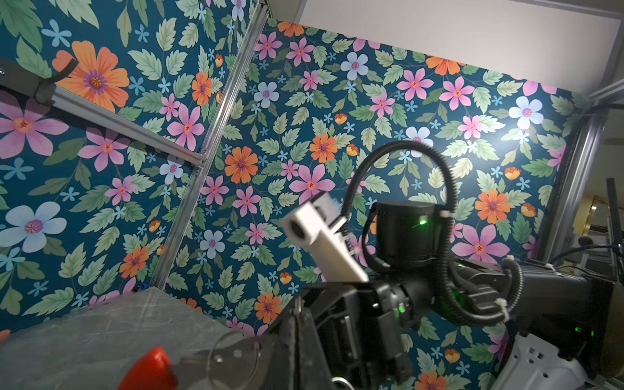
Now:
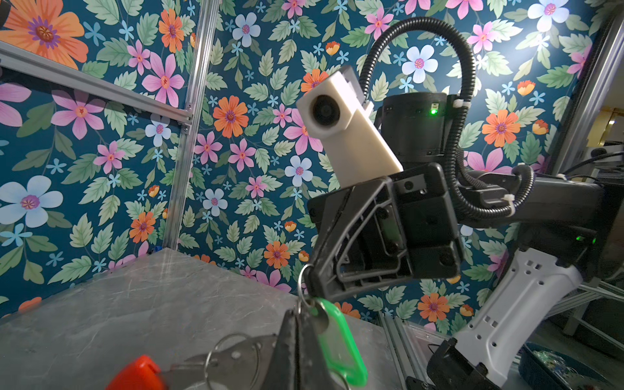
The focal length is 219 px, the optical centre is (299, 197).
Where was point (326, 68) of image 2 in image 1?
[333, 134]
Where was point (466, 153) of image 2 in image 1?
[461, 227]
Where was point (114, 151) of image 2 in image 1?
[126, 185]
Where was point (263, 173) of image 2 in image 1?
[265, 220]
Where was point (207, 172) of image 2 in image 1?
[210, 213]
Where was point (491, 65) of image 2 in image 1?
[480, 150]
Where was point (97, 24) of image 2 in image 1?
[142, 78]
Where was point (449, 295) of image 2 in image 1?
[448, 376]
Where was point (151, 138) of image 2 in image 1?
[163, 176]
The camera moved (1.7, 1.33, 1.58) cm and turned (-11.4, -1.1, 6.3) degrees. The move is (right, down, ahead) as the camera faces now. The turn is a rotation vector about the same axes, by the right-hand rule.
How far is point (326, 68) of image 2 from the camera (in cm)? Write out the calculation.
Same point in image 1: (333, 134)
Lens distortion: small, but non-square pixels can throw off triangulation
Estimated depth ≈ 62.6 cm
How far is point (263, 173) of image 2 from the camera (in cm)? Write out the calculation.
Same point in image 1: (265, 220)
Lens distortion: small
With the camera's turn undone = (265, 220) rotated by (11.4, 1.1, -6.3) degrees = (270, 180)
Shift in x = 270 - 263 = 7 px, too small to triangulate
Estimated depth ≈ 69.4 cm
